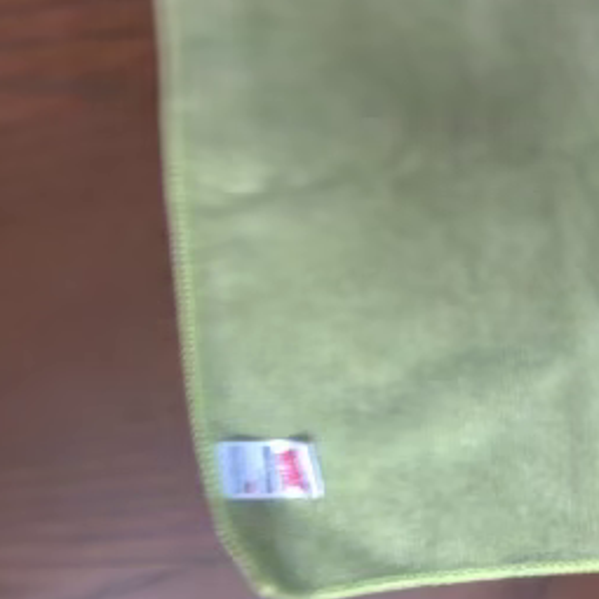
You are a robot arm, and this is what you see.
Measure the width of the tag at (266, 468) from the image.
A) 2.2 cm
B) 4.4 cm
A)
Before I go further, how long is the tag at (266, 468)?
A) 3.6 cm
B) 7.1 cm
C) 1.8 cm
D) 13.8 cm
A)
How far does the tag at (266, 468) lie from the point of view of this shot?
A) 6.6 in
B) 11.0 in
B)
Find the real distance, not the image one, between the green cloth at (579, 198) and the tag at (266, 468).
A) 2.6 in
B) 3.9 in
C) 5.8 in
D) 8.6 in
C)
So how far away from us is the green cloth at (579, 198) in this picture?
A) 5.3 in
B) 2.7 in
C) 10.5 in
C)
